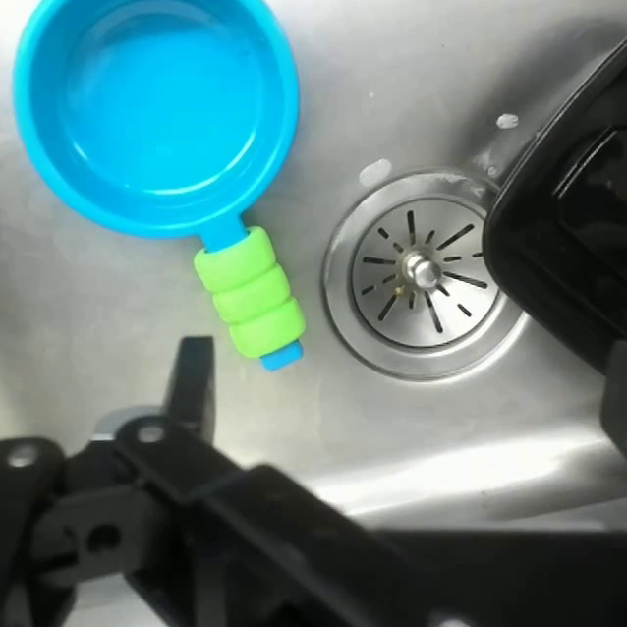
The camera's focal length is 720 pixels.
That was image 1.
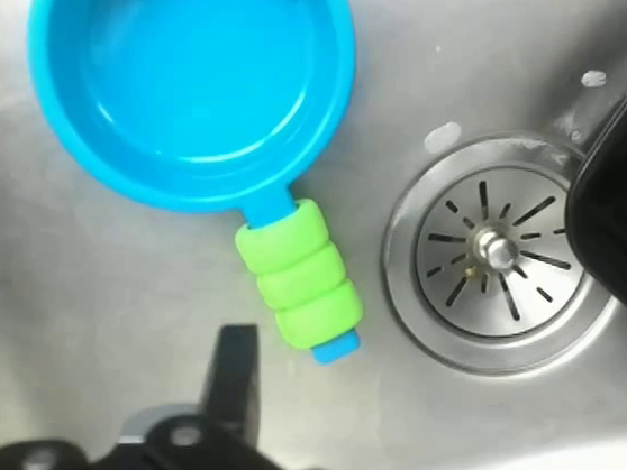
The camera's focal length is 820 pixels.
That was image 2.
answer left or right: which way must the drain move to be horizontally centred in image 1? left
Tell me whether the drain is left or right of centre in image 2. right
